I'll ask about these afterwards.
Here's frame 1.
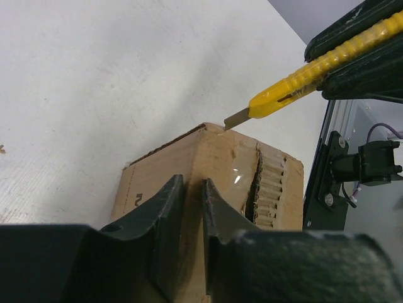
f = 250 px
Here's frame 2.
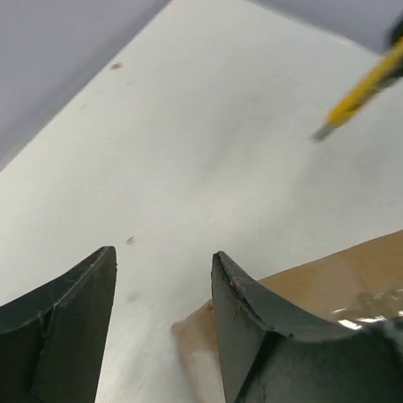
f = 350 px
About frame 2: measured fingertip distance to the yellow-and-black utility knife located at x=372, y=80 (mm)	188
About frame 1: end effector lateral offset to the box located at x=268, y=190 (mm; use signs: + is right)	+52
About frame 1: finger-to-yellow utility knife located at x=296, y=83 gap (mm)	80
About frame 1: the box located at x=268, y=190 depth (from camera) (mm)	173
